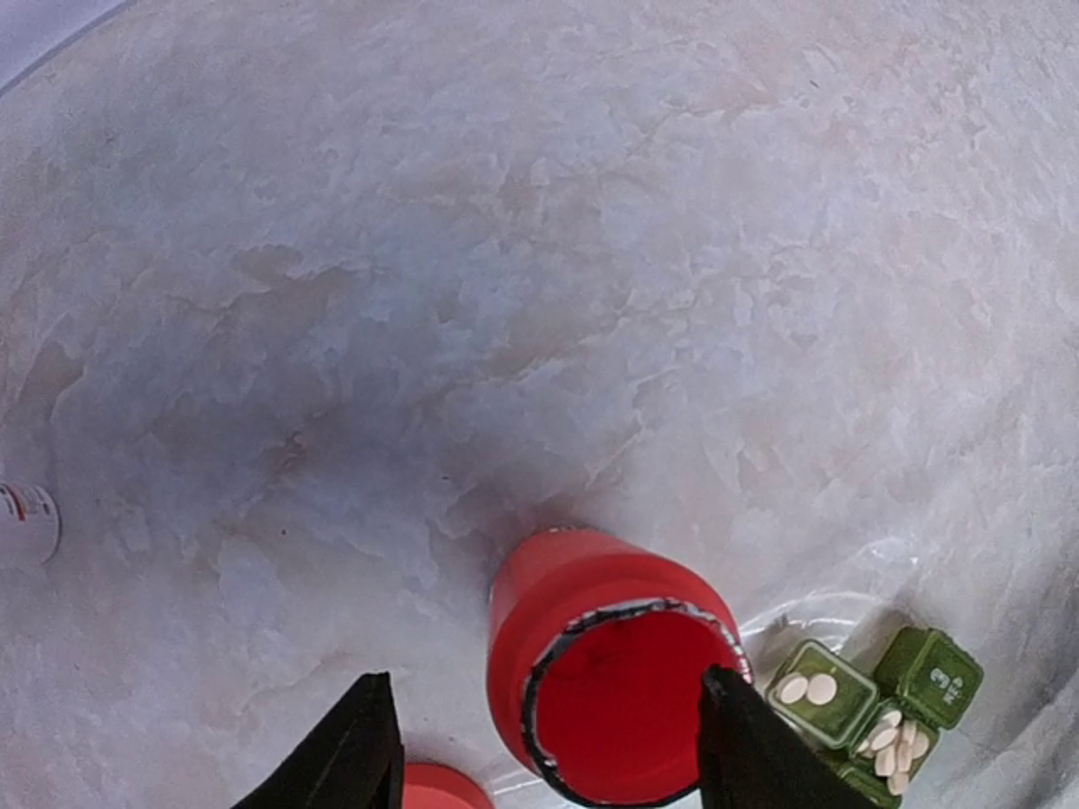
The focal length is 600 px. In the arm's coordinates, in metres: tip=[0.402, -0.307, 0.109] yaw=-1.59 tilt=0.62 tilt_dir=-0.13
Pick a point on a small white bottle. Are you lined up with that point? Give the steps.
Small white bottle: pixel (27, 509)
Where the gripper would land if lowered straight down: (548, 699)
Error right in the picture ≈ -0.190 m
Error up in the picture ≈ 0.026 m
Picture right, in the arm's axes = (cos(yaw), sin(yaw)) = (cos(-1.59), sin(-1.59)) = (-0.019, -1.000)
Picture up, in the arm's axes = (-sin(yaw), cos(yaw)) = (1.000, -0.019)
Move = error right · picture right + error up · picture up = -0.190 · (-0.019, -1.000) + 0.026 · (1.000, -0.019) = (0.030, 0.190) m
Goal = tip + move = (0.402, -0.307) + (0.030, 0.190) = (0.432, -0.117) m
Length of the move = √(0.030² + 0.190²) = 0.192 m
Lined up (within 0.02 m)? 0.192 ≥ 0.02, so no
